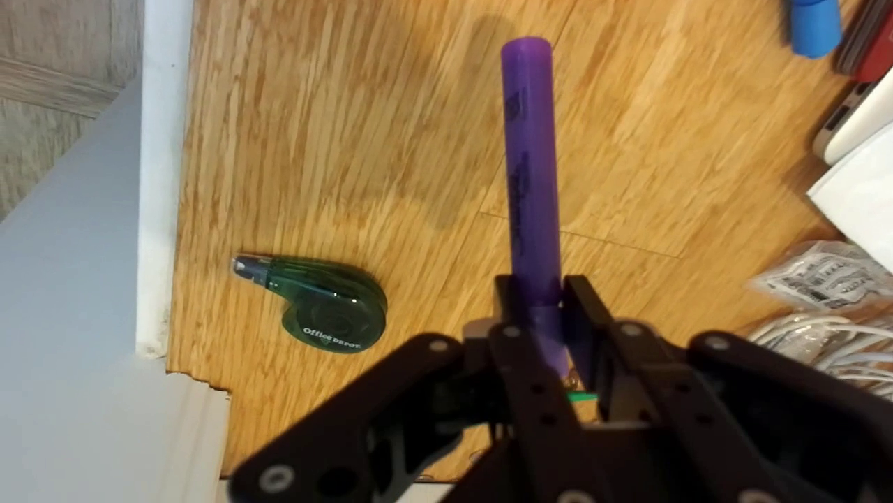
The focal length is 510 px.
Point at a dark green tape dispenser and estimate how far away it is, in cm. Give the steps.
Position in the image: (327, 304)
Edges: (300, 340), (315, 259)
Span in pixels = sqrt((315 - 300)**2 + (340 - 259)**2) = 82 px
Actual span ~ 4.6 cm
Distance = focal length * actual span / span in pixels = 510 * 4.6 / 82 = 28.6 cm
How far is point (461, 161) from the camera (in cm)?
24.8
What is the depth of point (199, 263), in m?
0.260
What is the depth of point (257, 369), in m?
0.310
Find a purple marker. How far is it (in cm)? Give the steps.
Position in the image: (533, 161)
Edges: (508, 209), (557, 206)
Span in pixels = sqrt((557 - 508)**2 + (209 - 206)**2) = 49 px
Actual span ~ 1.6 cm
Distance = focal length * actual span / span in pixels = 510 * 1.6 / 49 = 16.7 cm
